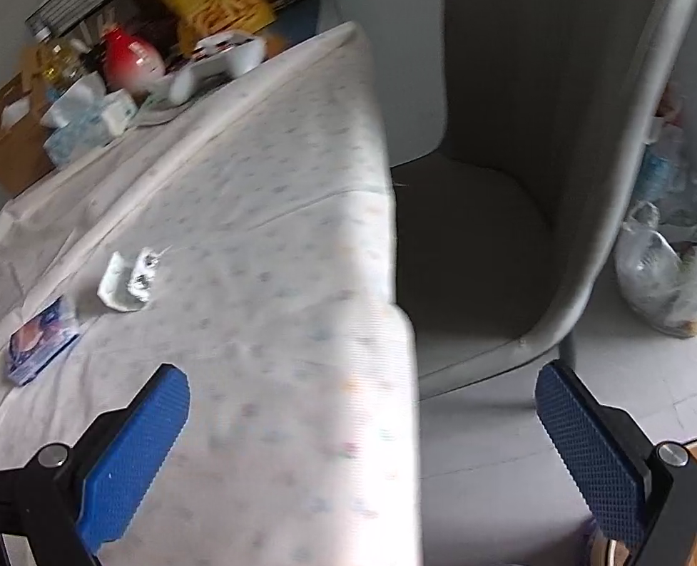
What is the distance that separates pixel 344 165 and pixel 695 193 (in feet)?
3.033

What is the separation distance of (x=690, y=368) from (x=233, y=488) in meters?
0.969

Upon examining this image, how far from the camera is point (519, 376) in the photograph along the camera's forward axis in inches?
34.97

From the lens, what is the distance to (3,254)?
46.5 cm

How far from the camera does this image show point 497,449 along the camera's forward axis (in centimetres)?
80.6

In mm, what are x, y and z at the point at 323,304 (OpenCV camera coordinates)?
(-13, 11, 236)

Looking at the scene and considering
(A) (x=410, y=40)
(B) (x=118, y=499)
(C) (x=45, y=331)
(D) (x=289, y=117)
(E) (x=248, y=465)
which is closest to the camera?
(B) (x=118, y=499)

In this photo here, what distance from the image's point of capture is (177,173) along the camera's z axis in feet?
1.306

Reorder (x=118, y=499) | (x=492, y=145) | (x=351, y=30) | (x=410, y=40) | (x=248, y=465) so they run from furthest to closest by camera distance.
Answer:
1. (x=410, y=40)
2. (x=492, y=145)
3. (x=351, y=30)
4. (x=248, y=465)
5. (x=118, y=499)

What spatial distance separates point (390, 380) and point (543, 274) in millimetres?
396

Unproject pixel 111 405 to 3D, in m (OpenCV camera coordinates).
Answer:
(-0.146, 0.079, 0.237)

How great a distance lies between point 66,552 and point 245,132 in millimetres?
408

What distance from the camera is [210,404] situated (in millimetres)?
216

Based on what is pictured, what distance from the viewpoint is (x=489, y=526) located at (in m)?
0.715

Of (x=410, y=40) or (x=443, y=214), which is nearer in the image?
(x=443, y=214)

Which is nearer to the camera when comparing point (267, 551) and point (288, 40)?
point (267, 551)

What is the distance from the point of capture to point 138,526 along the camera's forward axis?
17.9 cm

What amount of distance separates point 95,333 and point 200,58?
0.416 meters

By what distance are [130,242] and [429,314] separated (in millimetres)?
368

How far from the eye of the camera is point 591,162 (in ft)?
1.075

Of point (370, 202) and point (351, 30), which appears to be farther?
point (351, 30)

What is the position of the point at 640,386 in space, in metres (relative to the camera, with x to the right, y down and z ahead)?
(0.612, 0.235, 0.764)

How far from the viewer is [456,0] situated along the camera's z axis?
0.549 m
